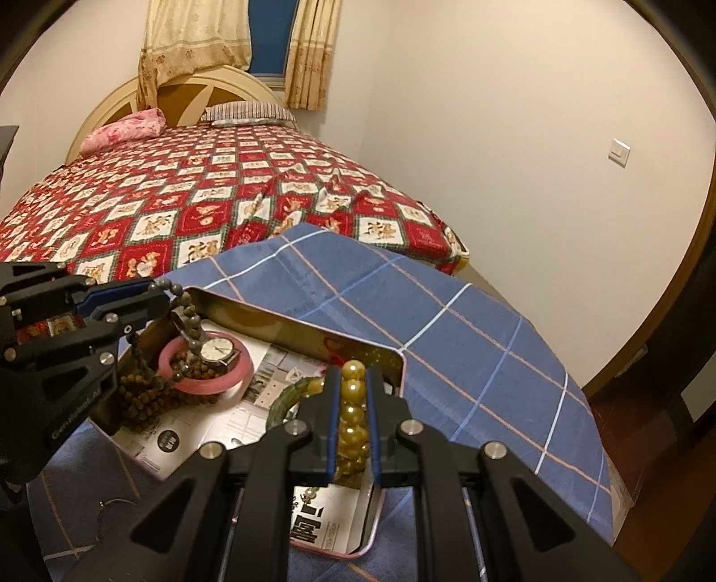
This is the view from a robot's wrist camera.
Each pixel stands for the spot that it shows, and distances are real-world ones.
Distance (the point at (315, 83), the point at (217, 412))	2292 millimetres
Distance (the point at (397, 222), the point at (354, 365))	426 millimetres
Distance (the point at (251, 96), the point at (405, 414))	2246 millimetres
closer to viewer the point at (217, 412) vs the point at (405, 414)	the point at (405, 414)
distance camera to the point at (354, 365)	122 millimetres
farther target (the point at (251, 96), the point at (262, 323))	the point at (251, 96)
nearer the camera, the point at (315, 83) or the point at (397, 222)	the point at (397, 222)
